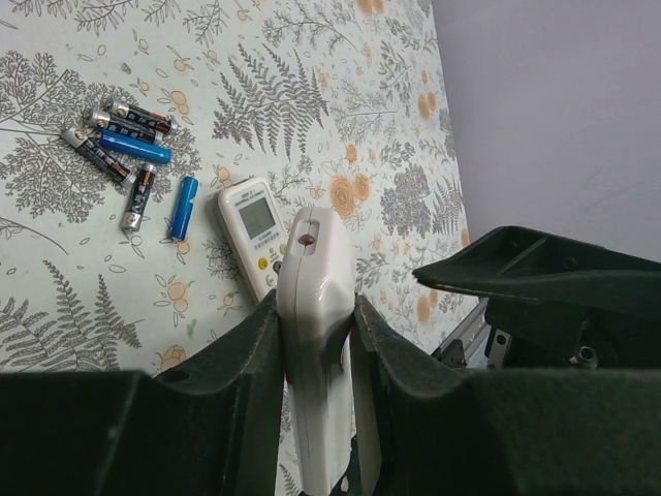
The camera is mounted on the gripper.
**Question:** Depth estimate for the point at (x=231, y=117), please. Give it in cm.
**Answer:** ~31.3 centimeters.

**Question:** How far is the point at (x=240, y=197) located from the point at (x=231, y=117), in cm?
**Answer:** ~7.4 centimeters.

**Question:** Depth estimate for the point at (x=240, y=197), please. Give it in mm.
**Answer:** ~284 millimeters.

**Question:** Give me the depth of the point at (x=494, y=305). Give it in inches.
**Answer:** ~9.3 inches.

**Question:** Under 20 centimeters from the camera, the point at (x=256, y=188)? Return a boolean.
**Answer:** False

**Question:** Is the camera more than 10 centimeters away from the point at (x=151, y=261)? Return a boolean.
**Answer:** True

